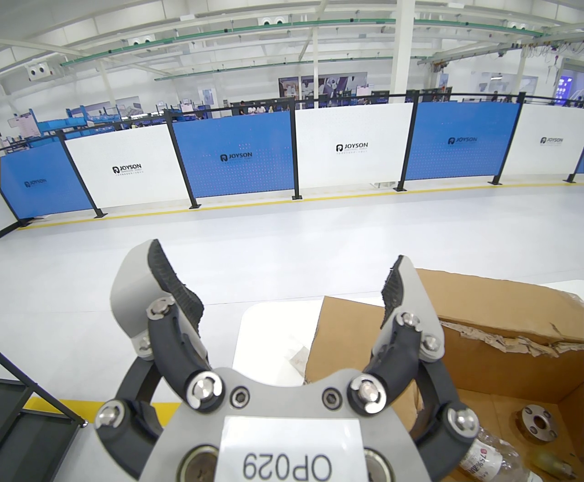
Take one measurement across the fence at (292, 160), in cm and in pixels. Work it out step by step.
Actual size ≈ 111.8 cm
Edges: (288, 100), (295, 198)
Size in pixels = √((295 - 288)² + (198 - 100)²) = 98 px
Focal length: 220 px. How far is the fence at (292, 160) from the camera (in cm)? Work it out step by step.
Depth = focal length × actual size / size in pixels = 220 × 111.8 / 98 = 251.0 cm
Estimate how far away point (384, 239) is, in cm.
195.1
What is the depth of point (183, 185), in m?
2.771
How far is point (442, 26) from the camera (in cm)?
570.8
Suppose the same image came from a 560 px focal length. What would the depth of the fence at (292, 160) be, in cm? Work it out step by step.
Depth = focal length × actual size / size in pixels = 560 × 111.8 / 98 = 638.9 cm
